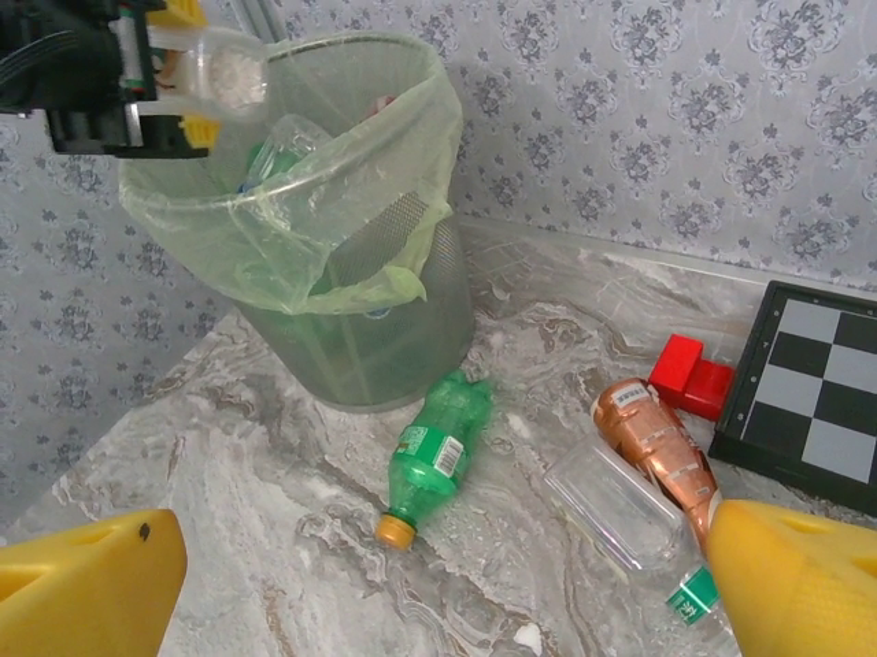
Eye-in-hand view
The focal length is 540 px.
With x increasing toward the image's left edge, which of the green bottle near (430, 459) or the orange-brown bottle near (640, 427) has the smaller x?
the orange-brown bottle
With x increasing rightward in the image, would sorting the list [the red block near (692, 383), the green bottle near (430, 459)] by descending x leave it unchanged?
yes
